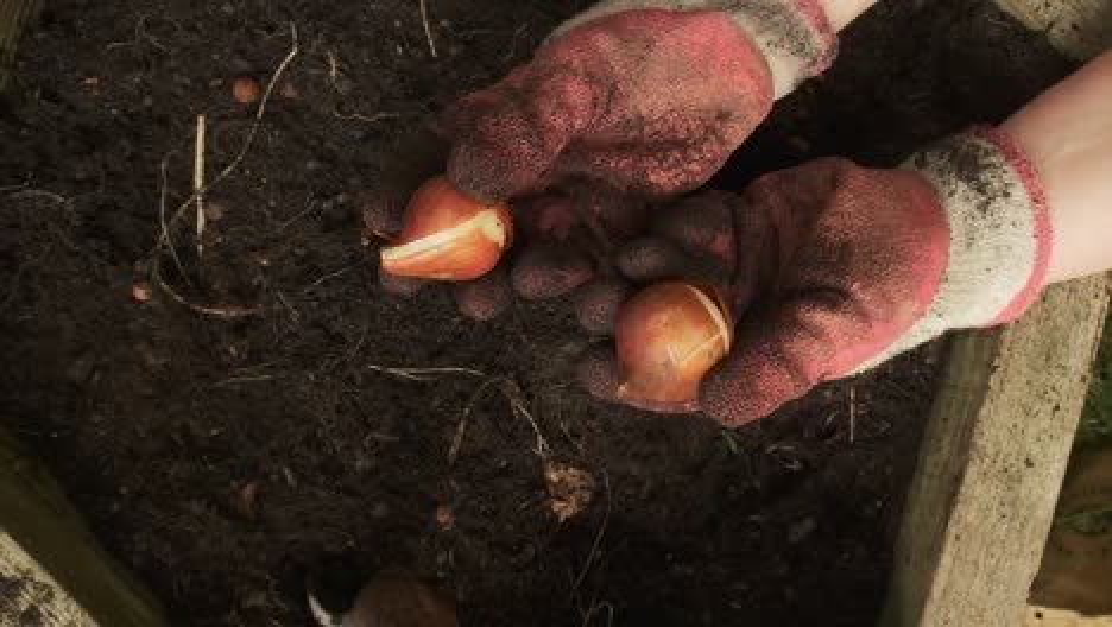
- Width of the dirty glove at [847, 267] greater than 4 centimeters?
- Yes.
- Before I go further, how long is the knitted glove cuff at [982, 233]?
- It's about 8.3 centimeters long.
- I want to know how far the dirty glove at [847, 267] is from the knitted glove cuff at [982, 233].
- Best guess: 6.8 centimeters.
